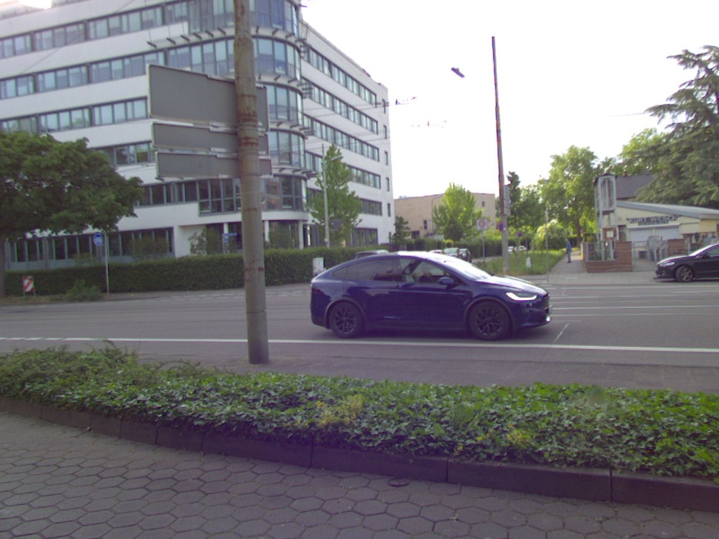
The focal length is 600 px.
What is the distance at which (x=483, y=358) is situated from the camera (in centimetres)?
963

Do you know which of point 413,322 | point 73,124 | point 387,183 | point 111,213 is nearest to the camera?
point 413,322

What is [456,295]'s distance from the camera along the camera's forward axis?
11.2m

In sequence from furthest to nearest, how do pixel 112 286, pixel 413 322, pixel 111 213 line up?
1. pixel 112 286
2. pixel 111 213
3. pixel 413 322

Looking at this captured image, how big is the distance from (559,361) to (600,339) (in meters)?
2.06

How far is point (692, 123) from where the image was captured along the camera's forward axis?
71831mm

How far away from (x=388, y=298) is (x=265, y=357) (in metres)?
3.20

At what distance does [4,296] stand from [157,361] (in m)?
27.7

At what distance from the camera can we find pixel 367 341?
12059 mm

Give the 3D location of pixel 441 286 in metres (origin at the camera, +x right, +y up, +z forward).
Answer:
(1.58, -0.31, 11.45)

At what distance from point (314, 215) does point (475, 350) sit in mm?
32558

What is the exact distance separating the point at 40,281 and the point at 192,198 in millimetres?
11121

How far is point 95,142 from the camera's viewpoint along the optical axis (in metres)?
45.0

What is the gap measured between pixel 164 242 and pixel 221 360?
110ft

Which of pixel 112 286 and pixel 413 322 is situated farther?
pixel 112 286

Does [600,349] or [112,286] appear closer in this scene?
[600,349]

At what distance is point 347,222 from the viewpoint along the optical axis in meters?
41.7

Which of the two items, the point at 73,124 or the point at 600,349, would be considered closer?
the point at 600,349

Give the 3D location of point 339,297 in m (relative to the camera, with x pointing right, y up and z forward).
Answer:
(-0.41, -0.56, 12.30)

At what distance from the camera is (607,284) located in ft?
78.0

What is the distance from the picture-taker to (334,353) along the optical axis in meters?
10.8

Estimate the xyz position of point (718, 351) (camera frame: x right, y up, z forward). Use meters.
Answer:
(5.46, -1.22, 8.98)

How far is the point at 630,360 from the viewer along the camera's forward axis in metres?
8.68
